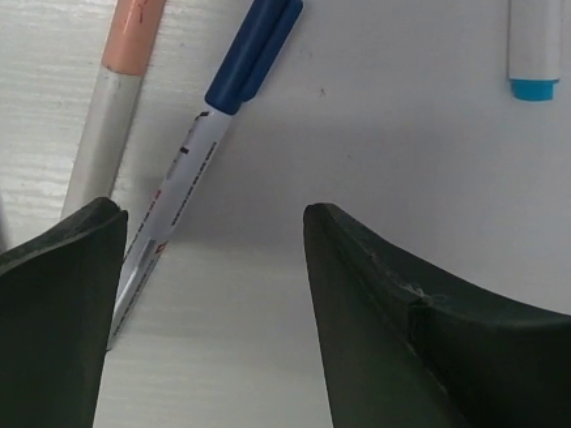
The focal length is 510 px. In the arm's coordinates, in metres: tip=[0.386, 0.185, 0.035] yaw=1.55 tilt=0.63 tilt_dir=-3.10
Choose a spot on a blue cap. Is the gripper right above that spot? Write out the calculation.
Blue cap: pixel (275, 9)
Where the gripper would land: (216, 193)
Gap right in the image ~ 0.017 m
Gap up in the image ~ 0.057 m
Image right, in the arm's axes = (cos(yaw), sin(yaw)) = (cos(1.55), sin(1.55)) = (0.021, 1.000)
Image up, in the arm's axes = (-sin(yaw), cos(yaw)) = (-1.000, 0.021)
Move = gap right * image right + gap up * image up = 0.017 * (0.021, 1.000) + 0.057 * (-1.000, 0.021) = (-0.057, 0.018) m
New position = tip + move = (0.386, 0.185) + (-0.057, 0.018) = (0.329, 0.203) m
Length of the move = sqrt((-0.057)**2 + 0.018**2) = 0.060 m
Lined up (within 0.02 m)? 0.060 >= 0.02, so no
